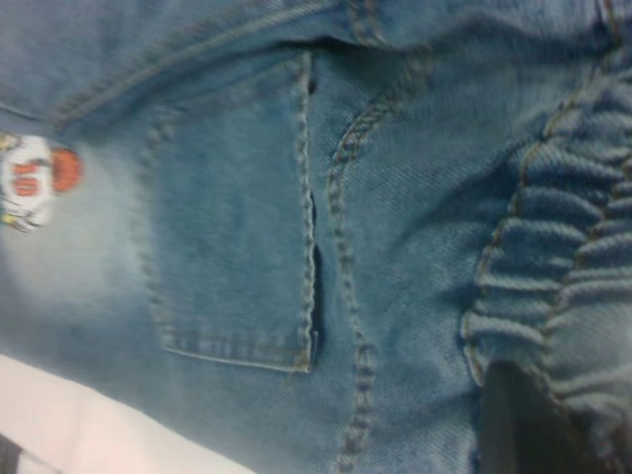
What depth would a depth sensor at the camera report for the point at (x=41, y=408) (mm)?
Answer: In this image, the depth of the point at (x=41, y=408) is roughly 375 millimeters.
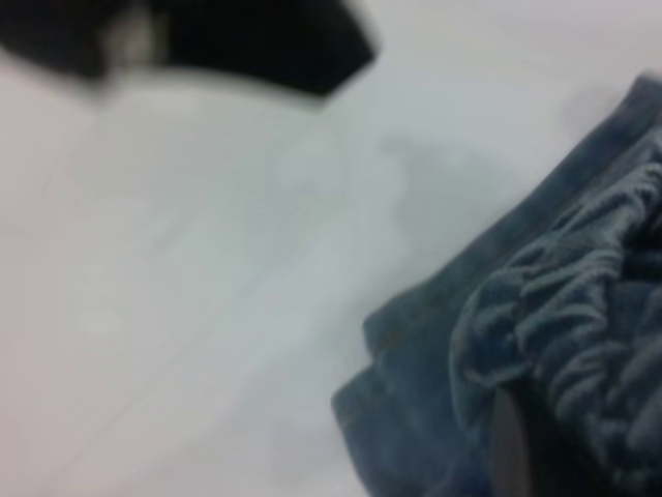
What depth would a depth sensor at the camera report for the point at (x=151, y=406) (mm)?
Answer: In this image, the depth of the point at (x=151, y=406) is roughly 357 millimeters.
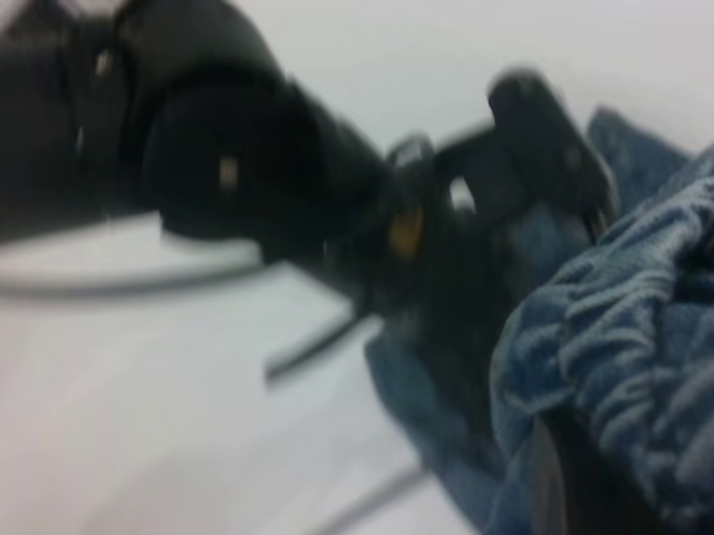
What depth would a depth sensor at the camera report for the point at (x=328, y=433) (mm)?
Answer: In this image, the depth of the point at (x=328, y=433) is roughly 435 millimeters.
